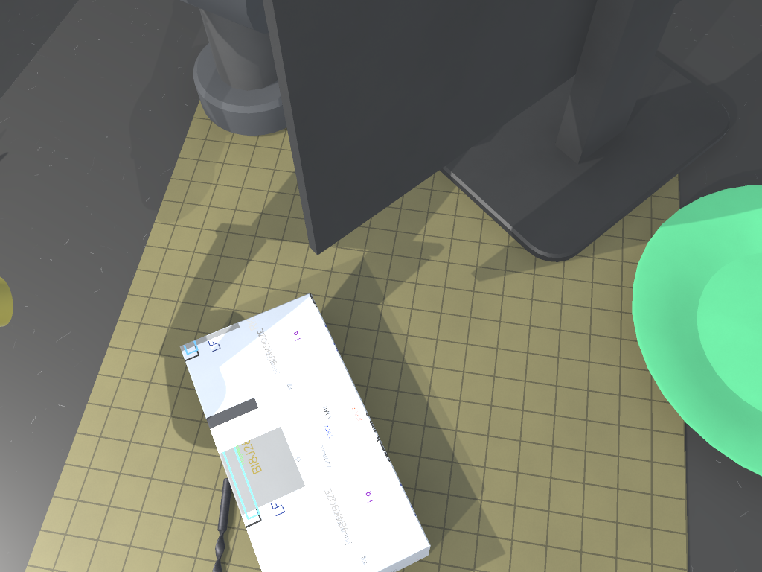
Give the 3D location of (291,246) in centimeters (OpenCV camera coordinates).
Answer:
(-6.8, -3.0, 57.3)

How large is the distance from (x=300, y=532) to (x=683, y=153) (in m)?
0.41

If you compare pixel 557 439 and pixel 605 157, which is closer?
pixel 557 439

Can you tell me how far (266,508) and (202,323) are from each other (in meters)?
0.16

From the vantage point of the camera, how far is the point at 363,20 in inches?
13.48

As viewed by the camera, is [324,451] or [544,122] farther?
[544,122]

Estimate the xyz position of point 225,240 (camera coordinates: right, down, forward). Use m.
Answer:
(-0.119, -0.035, 0.577)

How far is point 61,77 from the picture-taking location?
2.171 feet

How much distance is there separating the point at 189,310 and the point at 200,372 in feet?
0.25

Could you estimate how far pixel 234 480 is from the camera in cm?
45.2

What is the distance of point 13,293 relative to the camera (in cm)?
55.9

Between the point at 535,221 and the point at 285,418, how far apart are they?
0.792ft

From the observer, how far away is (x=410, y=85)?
0.41 metres

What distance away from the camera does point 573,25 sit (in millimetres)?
483

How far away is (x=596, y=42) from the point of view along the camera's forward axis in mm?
499

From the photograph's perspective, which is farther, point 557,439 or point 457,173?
point 457,173

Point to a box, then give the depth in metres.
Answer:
[301, 447], 0.461 metres

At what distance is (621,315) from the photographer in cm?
54.1
